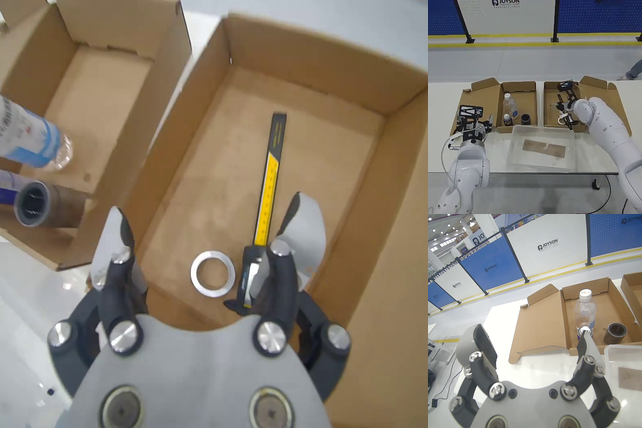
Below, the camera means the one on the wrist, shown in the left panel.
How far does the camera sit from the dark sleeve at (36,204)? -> Estimated at 20.4 cm.
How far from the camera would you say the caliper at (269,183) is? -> It's 22.2 cm away.
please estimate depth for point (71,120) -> It's roughly 27.0 cm from the lens.
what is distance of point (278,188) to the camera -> That's 22.7 cm.
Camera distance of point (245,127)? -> I'd estimate 23.8 cm.
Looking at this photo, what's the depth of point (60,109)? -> It's 27.4 cm away.
